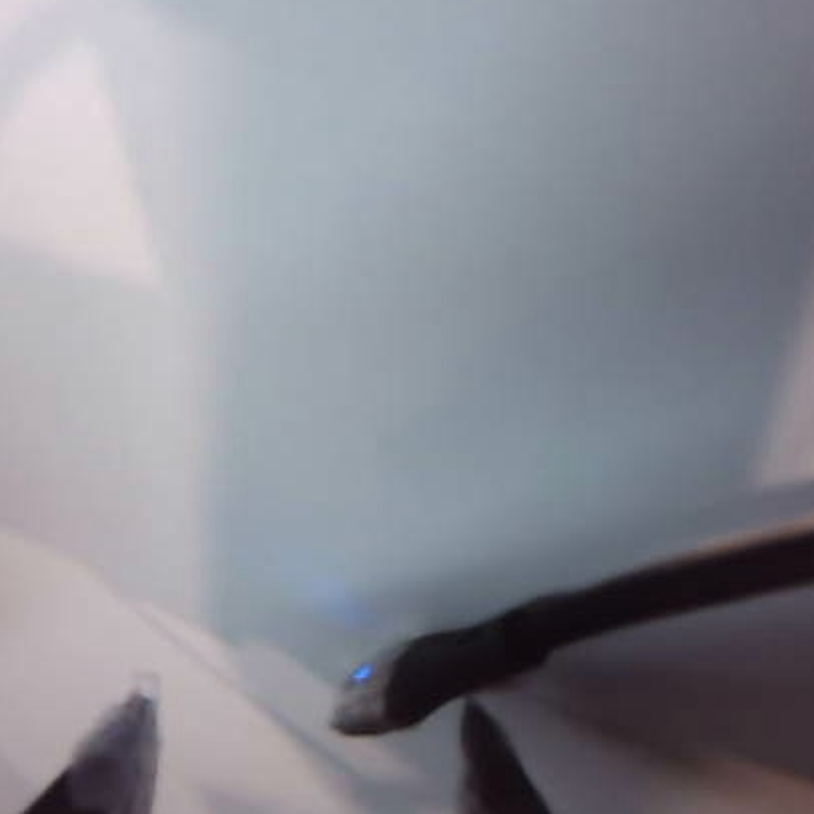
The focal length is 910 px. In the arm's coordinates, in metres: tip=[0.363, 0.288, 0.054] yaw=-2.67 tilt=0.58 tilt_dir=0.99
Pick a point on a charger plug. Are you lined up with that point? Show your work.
Charger plug: pixel (405, 676)
Where the gripper would land: (396, 567)
Error right in the picture ≈ 0.006 m
Error up in the picture ≈ -0.009 m
Picture right, in the arm's axes = (cos(yaw), sin(yaw)) = (cos(-2.67), sin(-2.67)) = (-0.891, -0.454)
Picture up, in the arm's axes = (-sin(yaw), cos(yaw)) = (0.454, -0.891)
Move = error right · picture right + error up · picture up = 0.006 · (-0.891, -0.454) + (-0.009) · (0.454, -0.891) = (-0.009, 0.005) m
Target = tip + move = (0.363, 0.288) + (-0.009, 0.005) = (0.354, 0.293) m
Length of the move = √((-0.009)² + 0.005²) = 0.010 m
Lined up (within 0.02 m)? 0.010 < 0.02, so yes
